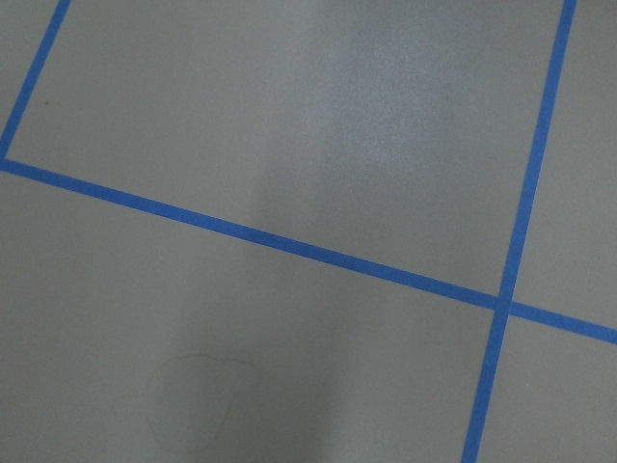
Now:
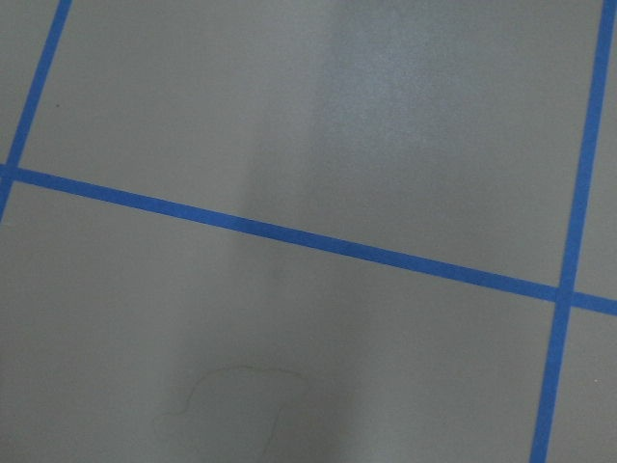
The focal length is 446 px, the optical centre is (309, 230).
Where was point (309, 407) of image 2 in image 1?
[261, 396]
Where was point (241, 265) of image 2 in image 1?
[206, 260]
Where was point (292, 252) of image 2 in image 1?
[255, 250]
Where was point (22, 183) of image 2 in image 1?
[9, 174]
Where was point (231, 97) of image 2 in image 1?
[208, 105]
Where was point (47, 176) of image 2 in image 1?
[32, 167]
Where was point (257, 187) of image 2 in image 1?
[227, 189]
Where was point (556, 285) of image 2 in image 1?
[496, 294]
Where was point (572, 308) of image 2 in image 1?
[509, 316]
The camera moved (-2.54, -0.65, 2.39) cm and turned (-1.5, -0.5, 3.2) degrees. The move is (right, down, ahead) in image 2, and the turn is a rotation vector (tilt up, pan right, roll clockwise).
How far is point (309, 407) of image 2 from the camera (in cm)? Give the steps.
Same point in image 1: (261, 396)
Lens distortion: small
Corrected for the turn = (261, 396) rotated by (1.5, 0.5, -3.2) degrees = (274, 385)
Shift in x = 274 − 309 = -35 px
Pixels from centre = 274 − 309 = -35 px
Depth = (focal length × move right − pixels from centre × move ahead) / shift = (446 × (-2.54) − (-35) × 2.39) / (-35) = (-1132.84 − (-83.65)) / (-35) = -1049.19 / (-35) = 30.0 cm
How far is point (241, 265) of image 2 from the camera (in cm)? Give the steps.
Same point in image 1: (206, 260)
Lens distortion: small
Corrected for the turn = (206, 260) rotated by (1.5, 0.5, -3.2) degrees = (212, 254)
Shift in x = 212 − 241 = -29 px
Pixels from centre = 212 − 309 = -97 px
Depth = (focal length × move right − pixels from centre × move ahead) / shift = (446 × (-2.54) − (-97) × 2.39) / (-29) = (-1132.84 − (-231.83)) / (-29) = -901.01 / (-29) = 31.1 cm
